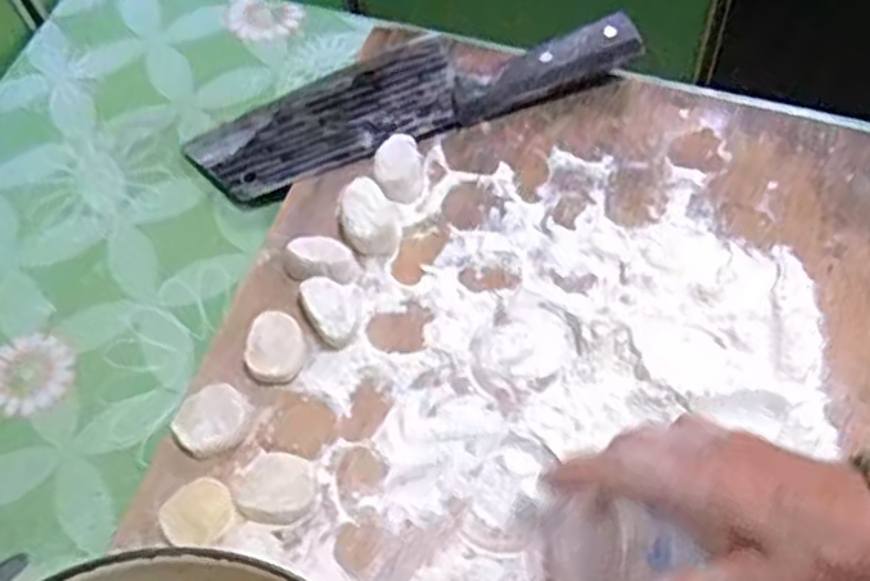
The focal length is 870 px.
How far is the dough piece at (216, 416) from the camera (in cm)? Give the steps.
Edges: (170, 422), (252, 422)
True size ≈ 4.2 cm
Size in pixels = 252 - 170 = 82 px
Distance = focal length × true size / size in pixels = 870 × 4.2 / 82 = 44.6 cm
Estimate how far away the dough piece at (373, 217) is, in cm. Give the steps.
Edges: (368, 176), (368, 257)
True size ≈ 4.5 cm
Size in pixels = 257 - 176 = 81 px
Distance = focal length × true size / size in pixels = 870 × 4.5 / 81 = 48.3 cm
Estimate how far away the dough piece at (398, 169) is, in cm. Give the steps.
Edges: (399, 133), (399, 203)
True size ≈ 4.0 cm
Size in pixels = 203 - 133 = 70 px
Distance = focal length × true size / size in pixels = 870 × 4.0 / 70 = 49.7 cm
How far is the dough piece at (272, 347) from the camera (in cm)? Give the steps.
Edges: (275, 310), (275, 385)
True size ≈ 4.0 cm
Size in pixels = 385 - 310 = 75 px
Distance = focal length × true size / size in pixels = 870 × 4.0 / 75 = 46.4 cm
